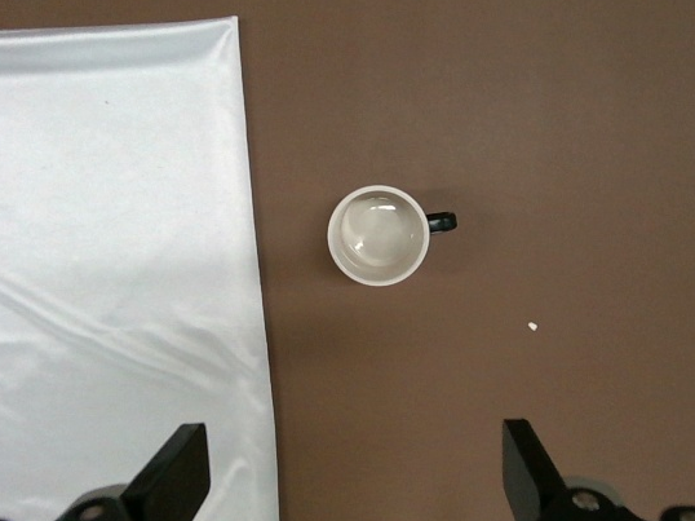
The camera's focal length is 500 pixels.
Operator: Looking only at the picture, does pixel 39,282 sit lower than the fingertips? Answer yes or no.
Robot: no
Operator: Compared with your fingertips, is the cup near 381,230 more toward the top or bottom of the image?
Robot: top
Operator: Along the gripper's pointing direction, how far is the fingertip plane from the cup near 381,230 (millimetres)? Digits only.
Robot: 390
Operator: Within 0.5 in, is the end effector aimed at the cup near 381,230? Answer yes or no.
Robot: no
